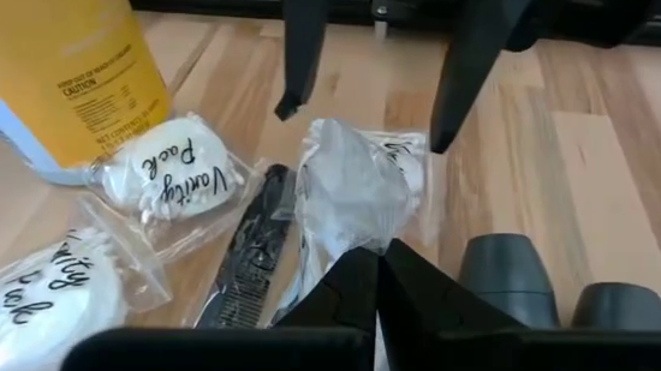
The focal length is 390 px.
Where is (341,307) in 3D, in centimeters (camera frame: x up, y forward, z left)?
(-2.0, 6.5, -0.2)

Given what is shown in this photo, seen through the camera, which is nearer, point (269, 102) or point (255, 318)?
point (255, 318)

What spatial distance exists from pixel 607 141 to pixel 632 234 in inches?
3.22

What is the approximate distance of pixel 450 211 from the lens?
9.90 inches

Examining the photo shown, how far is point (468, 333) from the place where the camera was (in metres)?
0.06

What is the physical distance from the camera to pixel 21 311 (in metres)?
0.19

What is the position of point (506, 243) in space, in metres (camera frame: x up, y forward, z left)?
(-0.028, 0.190, -0.087)

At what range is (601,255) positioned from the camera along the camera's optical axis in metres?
0.23

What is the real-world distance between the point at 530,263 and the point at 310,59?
5.85 inches

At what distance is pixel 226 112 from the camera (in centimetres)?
31.7

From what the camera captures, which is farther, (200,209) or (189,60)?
(189,60)

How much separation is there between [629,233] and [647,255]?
0.01 m

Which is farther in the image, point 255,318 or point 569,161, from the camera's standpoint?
point 569,161

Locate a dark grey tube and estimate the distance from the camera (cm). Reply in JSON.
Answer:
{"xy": [507, 279], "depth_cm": 18.0}

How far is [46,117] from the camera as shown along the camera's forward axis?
22.5cm

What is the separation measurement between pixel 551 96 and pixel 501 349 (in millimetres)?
333

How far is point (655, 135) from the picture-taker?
0.935 ft

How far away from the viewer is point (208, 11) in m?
0.41
